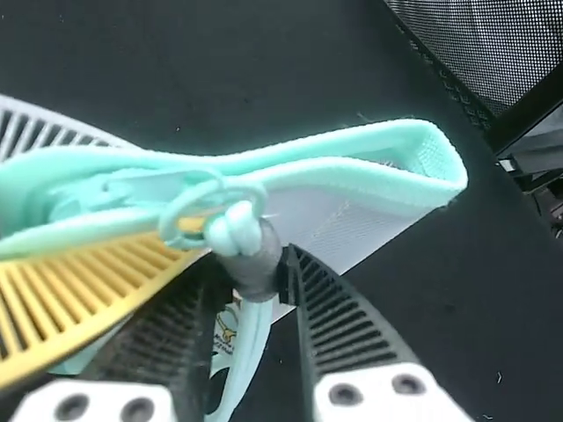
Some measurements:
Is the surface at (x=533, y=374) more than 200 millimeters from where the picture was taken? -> Yes
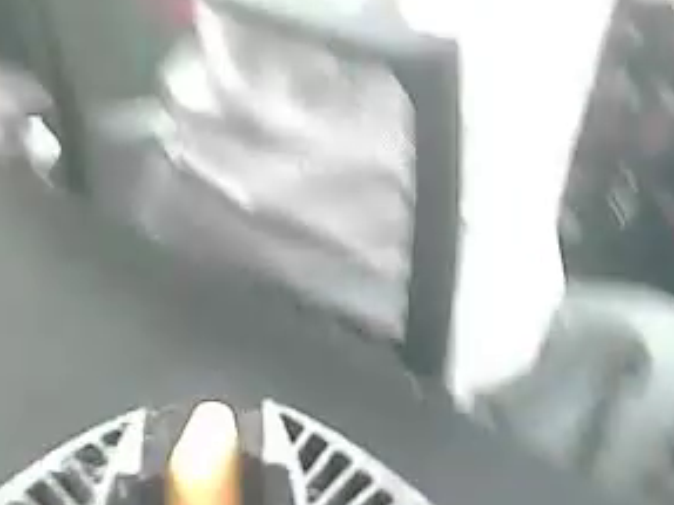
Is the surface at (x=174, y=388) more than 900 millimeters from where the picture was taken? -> No
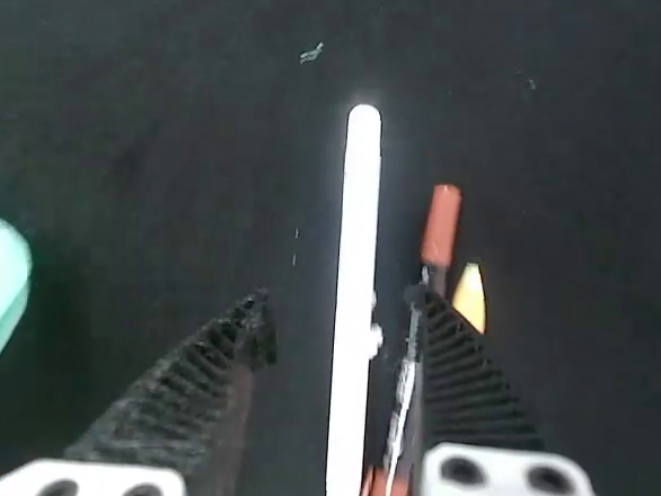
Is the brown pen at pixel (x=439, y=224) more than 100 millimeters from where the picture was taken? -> Yes
